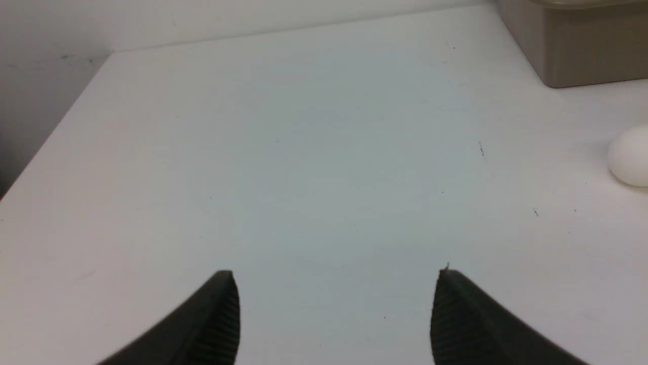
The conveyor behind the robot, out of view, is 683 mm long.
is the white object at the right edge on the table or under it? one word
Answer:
On
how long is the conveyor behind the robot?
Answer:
The conveyor is 683 mm long.
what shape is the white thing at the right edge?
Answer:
rounded, cut off by the frame
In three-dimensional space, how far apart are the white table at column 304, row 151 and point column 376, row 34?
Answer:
My estimate is 0.216 m.
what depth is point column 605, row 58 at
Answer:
Maybe 0.371 m.
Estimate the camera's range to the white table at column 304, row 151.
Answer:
Close to 0.385 m.
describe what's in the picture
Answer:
Two dark gripper fingers reach over a mostly empty white surface, with a rounded white object at the right edge and part of a brownish-grey item in the top right corner.
